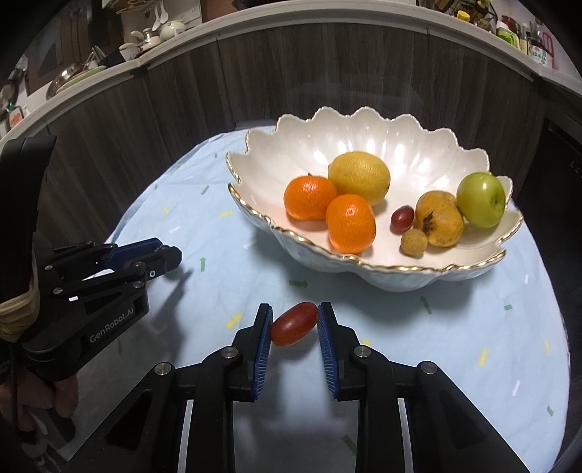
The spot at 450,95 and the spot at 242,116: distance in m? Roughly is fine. 0.63
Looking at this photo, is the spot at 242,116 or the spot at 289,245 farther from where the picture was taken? spot at 242,116
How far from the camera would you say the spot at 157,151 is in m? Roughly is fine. 0.75
